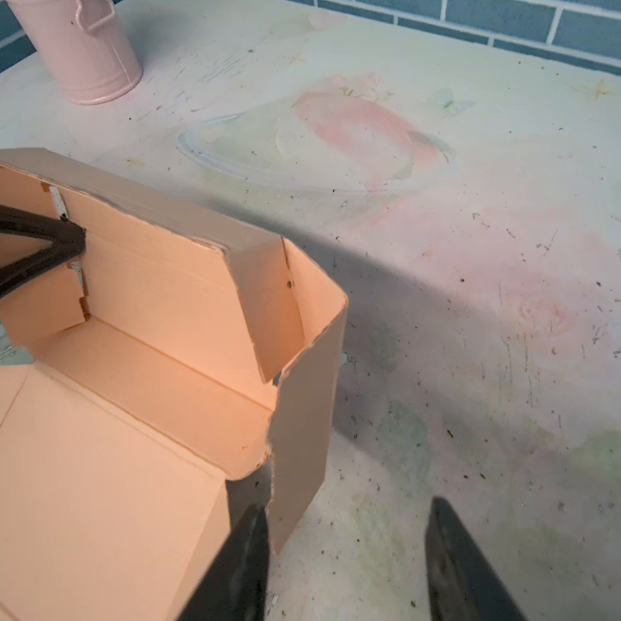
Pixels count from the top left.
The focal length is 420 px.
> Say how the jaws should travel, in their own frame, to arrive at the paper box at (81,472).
left by 12.6 cm, down by 8.1 cm, forward by 7.9 cm
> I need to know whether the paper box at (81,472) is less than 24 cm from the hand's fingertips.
yes
